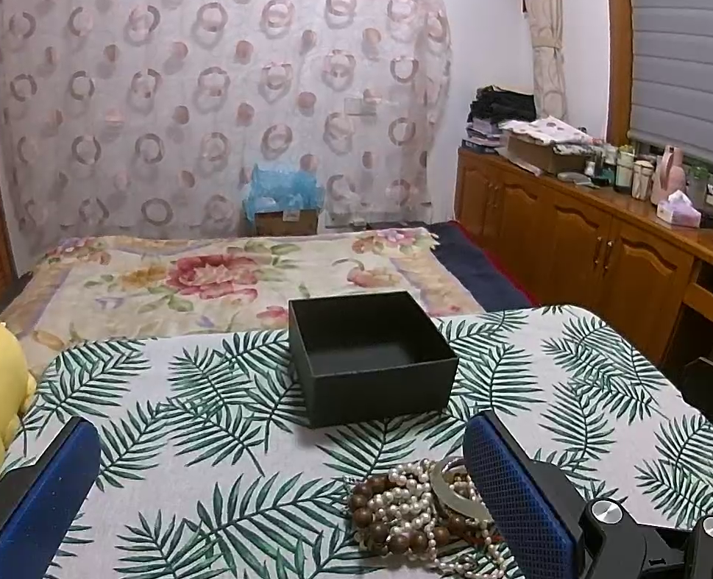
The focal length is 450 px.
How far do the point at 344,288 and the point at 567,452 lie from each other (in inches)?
37.52

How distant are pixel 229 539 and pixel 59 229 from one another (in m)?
2.237

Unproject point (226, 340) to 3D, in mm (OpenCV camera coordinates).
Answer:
(-137, 55, 468)

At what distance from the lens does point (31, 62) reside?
1543 mm

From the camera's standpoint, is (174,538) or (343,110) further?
(343,110)

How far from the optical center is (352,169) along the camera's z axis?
227.1 cm

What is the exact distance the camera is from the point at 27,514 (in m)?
0.061

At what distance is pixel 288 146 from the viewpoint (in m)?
2.164

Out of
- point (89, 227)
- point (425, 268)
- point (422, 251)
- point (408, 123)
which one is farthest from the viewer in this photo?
point (408, 123)

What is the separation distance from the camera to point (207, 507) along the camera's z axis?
28.3 centimetres

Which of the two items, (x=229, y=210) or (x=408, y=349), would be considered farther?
(x=229, y=210)

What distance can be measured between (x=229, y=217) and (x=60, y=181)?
895 mm

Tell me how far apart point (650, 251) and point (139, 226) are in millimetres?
2219

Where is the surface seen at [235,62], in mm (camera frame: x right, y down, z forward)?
(-541, -1085, 1901)

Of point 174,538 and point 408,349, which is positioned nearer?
point 174,538

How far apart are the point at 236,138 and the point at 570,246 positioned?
1587 mm

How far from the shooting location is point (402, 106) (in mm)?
2192

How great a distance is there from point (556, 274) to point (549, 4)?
54.74 inches

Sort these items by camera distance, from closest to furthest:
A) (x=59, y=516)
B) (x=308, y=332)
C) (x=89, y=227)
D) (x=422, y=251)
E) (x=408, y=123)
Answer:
(x=59, y=516) < (x=308, y=332) < (x=422, y=251) < (x=89, y=227) < (x=408, y=123)

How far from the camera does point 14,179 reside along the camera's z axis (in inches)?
68.65

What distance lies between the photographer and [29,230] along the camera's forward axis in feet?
6.147

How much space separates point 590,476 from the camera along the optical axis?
0.325 m

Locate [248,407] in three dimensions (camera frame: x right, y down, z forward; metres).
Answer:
(-0.094, 0.106, 0.385)
